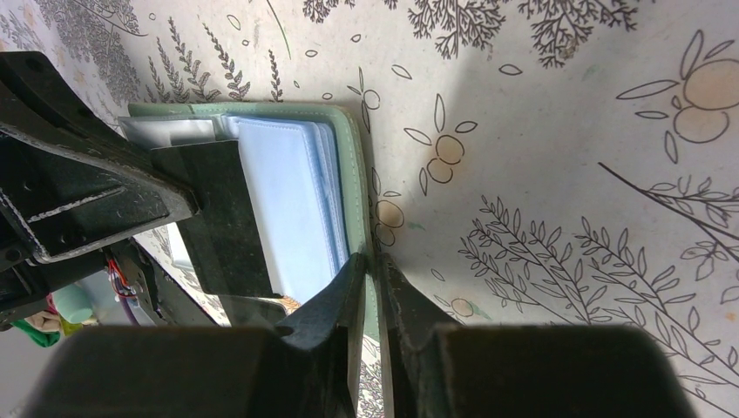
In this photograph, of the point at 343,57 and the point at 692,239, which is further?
the point at 343,57

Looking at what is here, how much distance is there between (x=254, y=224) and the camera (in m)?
0.18

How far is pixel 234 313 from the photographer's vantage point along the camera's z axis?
10.64 inches

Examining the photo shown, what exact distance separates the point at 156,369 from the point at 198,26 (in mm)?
176

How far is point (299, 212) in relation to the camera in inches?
6.21

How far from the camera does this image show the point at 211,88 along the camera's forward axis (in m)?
0.18

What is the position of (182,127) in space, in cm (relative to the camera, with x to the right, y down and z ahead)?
(-9.3, -4.2, 18.2)

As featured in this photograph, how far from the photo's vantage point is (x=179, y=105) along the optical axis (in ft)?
0.61

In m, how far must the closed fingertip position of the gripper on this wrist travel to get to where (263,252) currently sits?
0.07

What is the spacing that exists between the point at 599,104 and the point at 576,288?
5.2 cm

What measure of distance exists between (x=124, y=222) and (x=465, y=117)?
18.0cm

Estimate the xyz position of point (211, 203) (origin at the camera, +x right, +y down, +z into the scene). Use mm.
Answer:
(-81, -5, 187)

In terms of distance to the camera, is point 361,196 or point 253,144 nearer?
point 361,196

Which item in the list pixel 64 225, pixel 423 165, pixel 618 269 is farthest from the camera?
pixel 64 225

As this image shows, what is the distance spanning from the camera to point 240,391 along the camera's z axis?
0.03m

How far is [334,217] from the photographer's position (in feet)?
0.48

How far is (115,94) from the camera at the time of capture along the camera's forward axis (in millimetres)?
250

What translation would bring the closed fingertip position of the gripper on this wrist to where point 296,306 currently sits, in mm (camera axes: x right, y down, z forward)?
(-42, 34, 62)

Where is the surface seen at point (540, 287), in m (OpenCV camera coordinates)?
(0.051, 0.023, 0.114)

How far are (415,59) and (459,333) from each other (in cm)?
9.3

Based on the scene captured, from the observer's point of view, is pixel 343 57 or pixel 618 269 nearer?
pixel 618 269

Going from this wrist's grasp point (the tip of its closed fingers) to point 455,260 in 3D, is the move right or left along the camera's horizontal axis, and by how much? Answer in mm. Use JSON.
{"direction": "right", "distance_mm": 29}

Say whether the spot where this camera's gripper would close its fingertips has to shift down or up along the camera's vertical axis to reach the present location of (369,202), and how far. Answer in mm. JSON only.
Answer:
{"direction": "up", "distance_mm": 22}

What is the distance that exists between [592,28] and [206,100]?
0.548 ft

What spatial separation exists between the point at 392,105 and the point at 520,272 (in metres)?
0.07

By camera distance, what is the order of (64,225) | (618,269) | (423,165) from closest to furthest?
1. (618,269)
2. (423,165)
3. (64,225)

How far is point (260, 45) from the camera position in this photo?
14.7 cm
